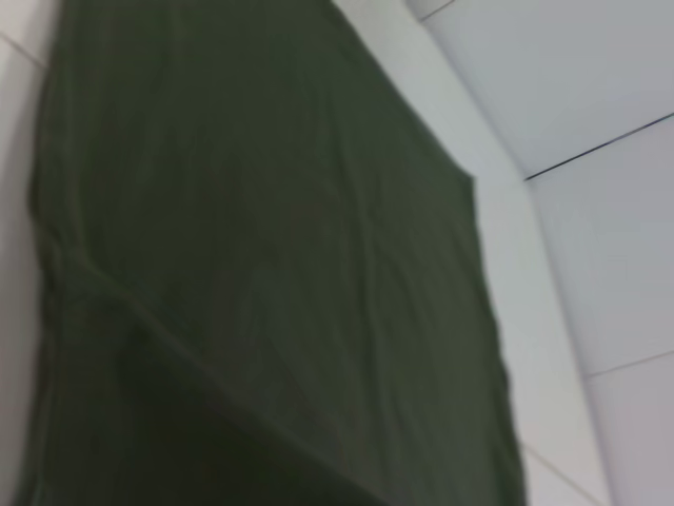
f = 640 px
What's nearer the camera in this picture, point (390, 213) or the shirt at (263, 264)? the shirt at (263, 264)
Need depth of point (50, 479) from the camera. Answer in cm. 19.5 cm
Estimate the distance from the camera to point (274, 195). Answer in cm. 38.0 cm
Which is closer to the camera if you compare point (137, 402) and point (444, 393)? point (137, 402)
I'd like to know the distance between point (274, 195) and point (137, 402). Answer in cm. 17.3 cm
So how far away from us is point (424, 420) in this picture? Answer in cm. 43.5 cm
